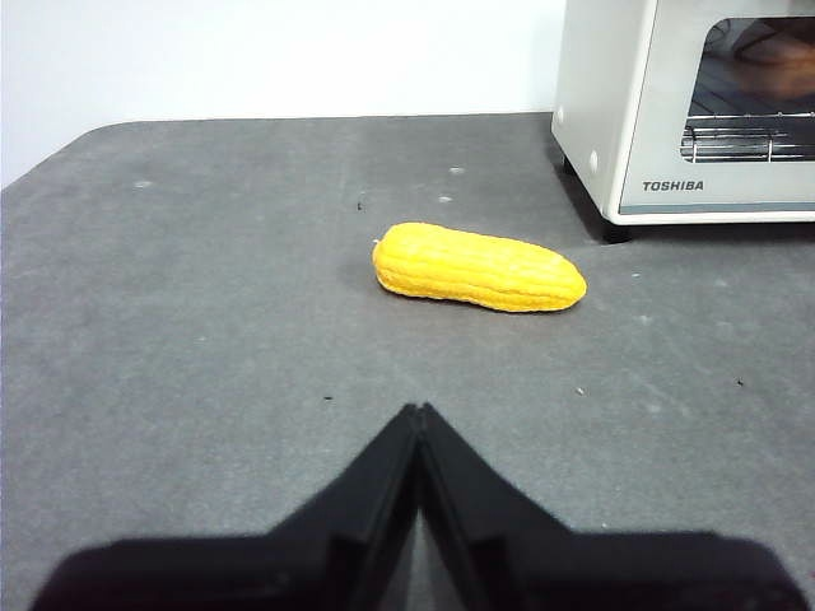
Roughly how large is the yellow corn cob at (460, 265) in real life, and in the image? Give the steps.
Physical size ~ 13.4 cm
Opposite edges: (373, 252), (586, 286)
Apparent size = sqrt((586 - 373)**2 + (286 - 252)**2) = 216 px
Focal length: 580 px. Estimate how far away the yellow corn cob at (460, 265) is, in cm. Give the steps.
Distance = focal length * physical size / apparent size = 580 * 13.4 / 216 = 36.0 cm
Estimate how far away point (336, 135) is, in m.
0.668
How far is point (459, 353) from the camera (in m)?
0.333
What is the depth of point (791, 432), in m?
0.278
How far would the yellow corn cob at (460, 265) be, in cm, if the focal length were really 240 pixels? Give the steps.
Distance = focal length * physical size / apparent size = 240 * 13.4 / 216 = 14.9 cm
